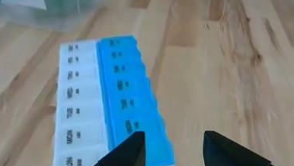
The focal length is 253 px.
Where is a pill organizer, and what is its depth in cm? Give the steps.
Location: (104, 113)
Edge pixels: (55, 112), (158, 111)
Span in the image = sqrt((158 - 55)^2 + (112 - 111)^2) = 103 px
True span: about 9.3 cm
Depth = focal length * true span / span in the image = 253 * 9.3 / 103 = 22.8 cm
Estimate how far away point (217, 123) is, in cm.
25.8
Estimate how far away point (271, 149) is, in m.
0.235
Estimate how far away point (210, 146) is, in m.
0.093
